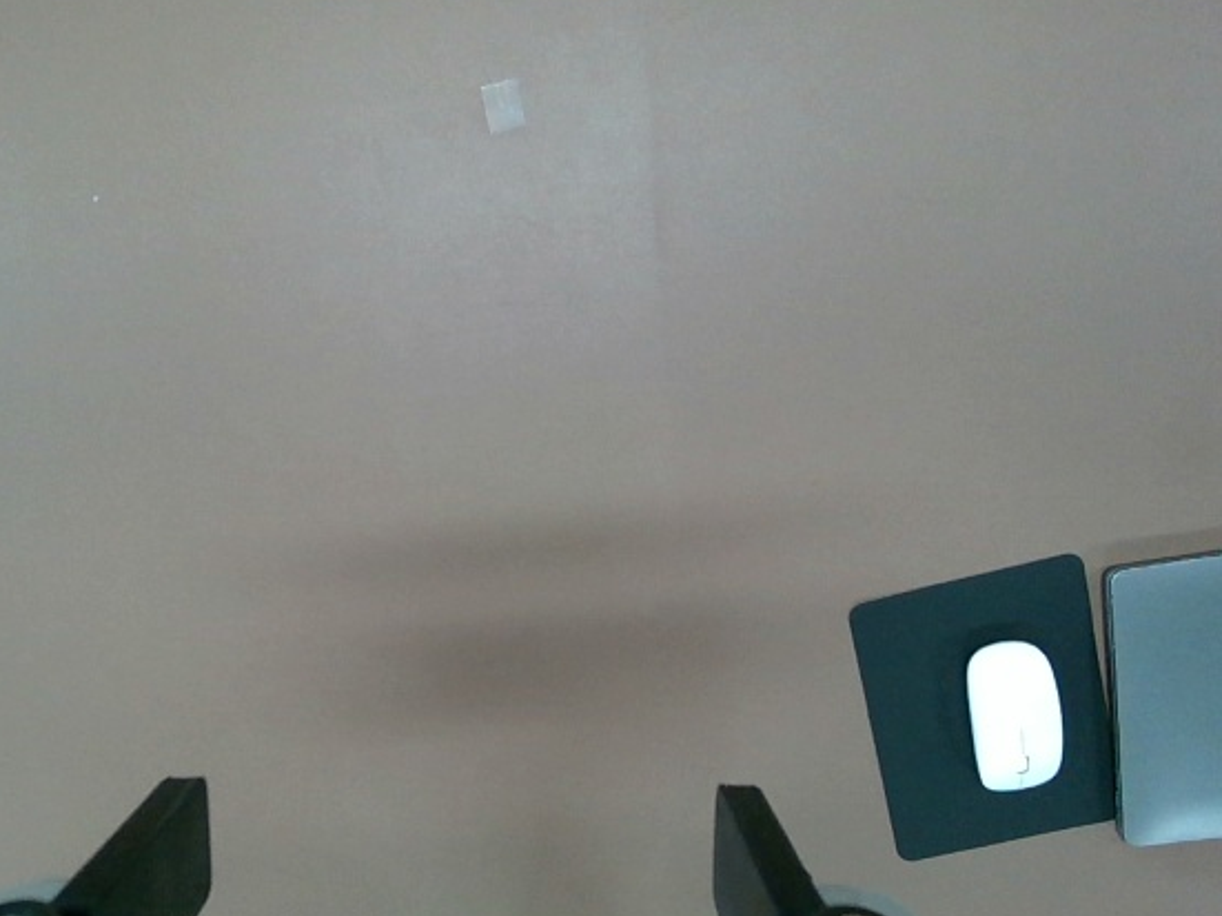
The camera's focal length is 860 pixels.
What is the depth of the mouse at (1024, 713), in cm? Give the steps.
Physical size ≈ 6.0 cm
Edge pixels: (972, 720), (1060, 709)
Apparent size = sqrt((1060 - 972)^2 + (720 - 709)^2) = 89 px
Depth = focal length * physical size / apparent size = 860 * 6.0 / 89 = 58.0 cm
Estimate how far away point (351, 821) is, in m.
0.643
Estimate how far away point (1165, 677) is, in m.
0.586
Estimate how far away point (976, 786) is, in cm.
61.4
